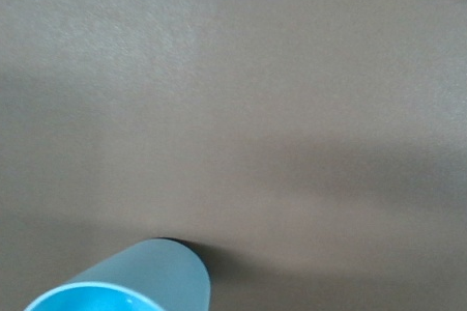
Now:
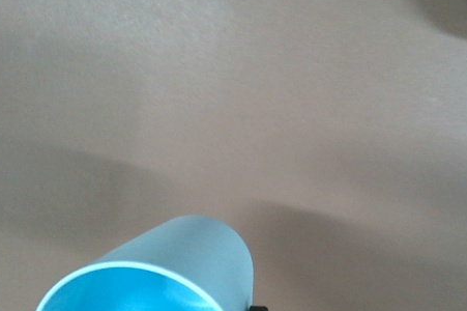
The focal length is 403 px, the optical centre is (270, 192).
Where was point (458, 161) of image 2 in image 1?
out of view
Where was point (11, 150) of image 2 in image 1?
out of view
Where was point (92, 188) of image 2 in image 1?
[50, 253]
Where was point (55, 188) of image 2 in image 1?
[1, 257]
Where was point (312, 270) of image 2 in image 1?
out of view
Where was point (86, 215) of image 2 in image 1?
[46, 288]
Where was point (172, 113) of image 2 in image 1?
[146, 146]
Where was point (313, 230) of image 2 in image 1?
[344, 279]
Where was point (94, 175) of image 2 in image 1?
[52, 237]
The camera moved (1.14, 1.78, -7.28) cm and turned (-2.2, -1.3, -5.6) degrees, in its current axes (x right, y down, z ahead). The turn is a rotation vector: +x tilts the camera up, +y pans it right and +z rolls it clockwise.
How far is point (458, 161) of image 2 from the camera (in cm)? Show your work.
Match in image 1: out of view, so can't triangulate
Depth by eye ~ 29.6 cm
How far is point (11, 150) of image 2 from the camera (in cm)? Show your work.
Match in image 1: out of view, so can't triangulate
Depth by eye ~ 31.3 cm
